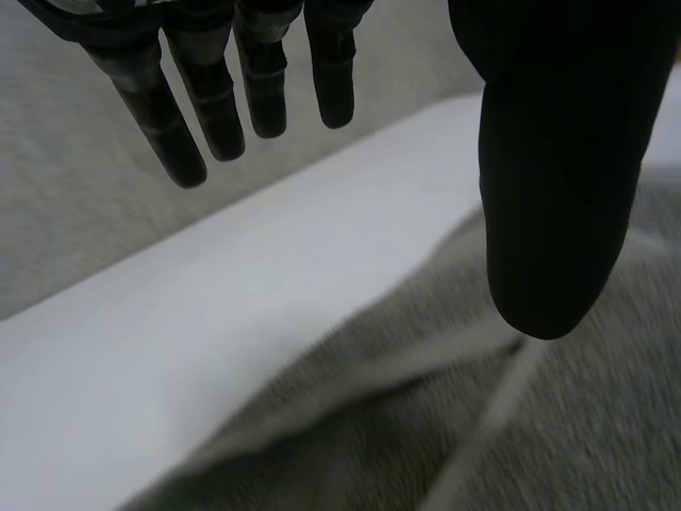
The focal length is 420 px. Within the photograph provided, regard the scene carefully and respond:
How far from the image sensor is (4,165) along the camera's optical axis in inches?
19.64

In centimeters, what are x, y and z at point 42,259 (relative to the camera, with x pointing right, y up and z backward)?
(-38.9, 0.0, -53.8)

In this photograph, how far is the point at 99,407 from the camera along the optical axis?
13.94 inches

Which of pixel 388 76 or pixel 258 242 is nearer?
pixel 258 242

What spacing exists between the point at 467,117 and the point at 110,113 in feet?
1.98

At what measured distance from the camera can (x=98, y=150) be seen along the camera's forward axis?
0.55 m

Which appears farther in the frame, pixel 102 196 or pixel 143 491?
pixel 102 196

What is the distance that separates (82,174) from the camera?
547mm

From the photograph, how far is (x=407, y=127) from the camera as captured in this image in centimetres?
81.2

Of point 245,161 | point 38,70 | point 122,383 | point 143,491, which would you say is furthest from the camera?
point 245,161

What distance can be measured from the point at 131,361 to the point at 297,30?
57.6 cm

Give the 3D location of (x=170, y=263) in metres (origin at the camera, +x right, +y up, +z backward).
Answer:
(-0.223, -0.006, -0.545)

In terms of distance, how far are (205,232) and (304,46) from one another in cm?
36.2

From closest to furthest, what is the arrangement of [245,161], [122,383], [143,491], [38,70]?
1. [143,491]
2. [122,383]
3. [38,70]
4. [245,161]

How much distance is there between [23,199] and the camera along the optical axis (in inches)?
20.30

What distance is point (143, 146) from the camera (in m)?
0.58

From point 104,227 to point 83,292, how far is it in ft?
0.31

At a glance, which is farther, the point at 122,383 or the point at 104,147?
the point at 104,147

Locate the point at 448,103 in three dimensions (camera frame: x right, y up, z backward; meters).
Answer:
(0.230, 0.335, -0.896)

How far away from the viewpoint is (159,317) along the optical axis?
1.446 feet

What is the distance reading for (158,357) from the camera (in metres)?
0.39

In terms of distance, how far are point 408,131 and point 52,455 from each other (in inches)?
27.56

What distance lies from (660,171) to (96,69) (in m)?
0.70
